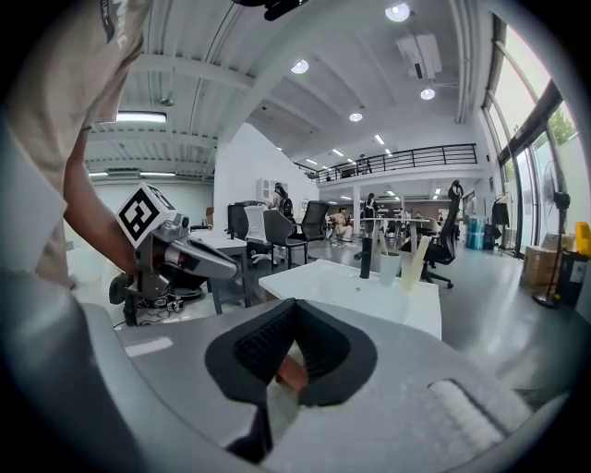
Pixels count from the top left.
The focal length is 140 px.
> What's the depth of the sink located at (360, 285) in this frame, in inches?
19
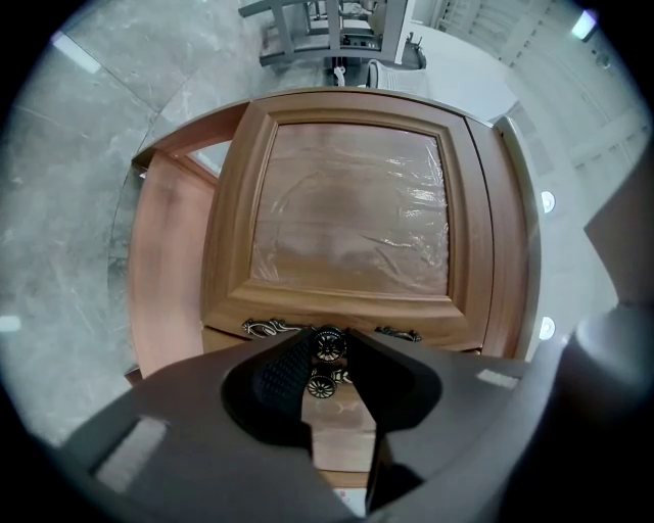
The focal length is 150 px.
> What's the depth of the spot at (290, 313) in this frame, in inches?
5
